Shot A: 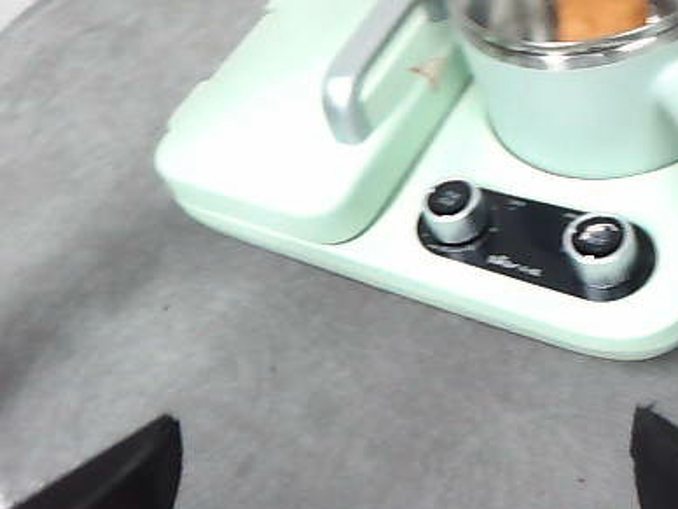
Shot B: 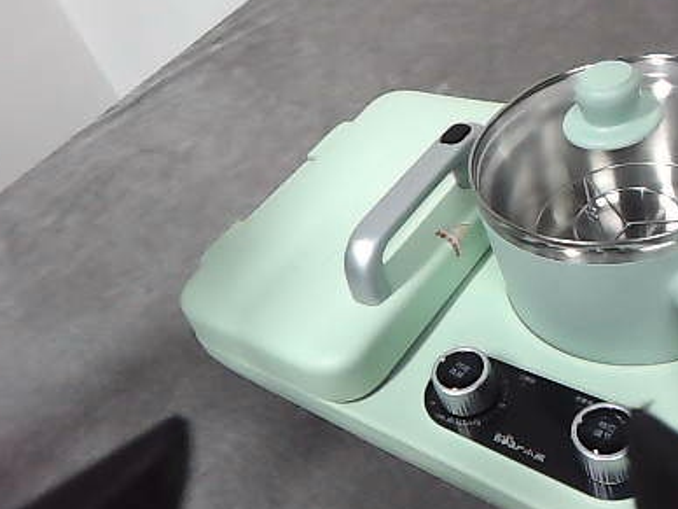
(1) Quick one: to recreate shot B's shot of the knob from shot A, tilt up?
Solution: Yes
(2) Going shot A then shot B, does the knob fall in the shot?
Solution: Yes
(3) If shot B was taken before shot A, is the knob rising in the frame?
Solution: Yes
